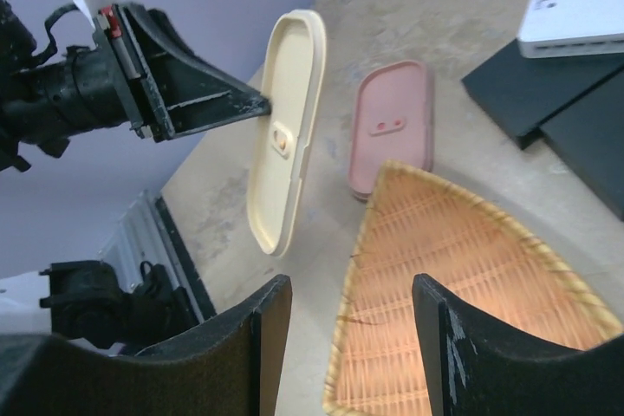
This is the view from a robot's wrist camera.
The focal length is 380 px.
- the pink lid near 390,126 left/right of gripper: Right.
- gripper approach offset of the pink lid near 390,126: 0.297 m.
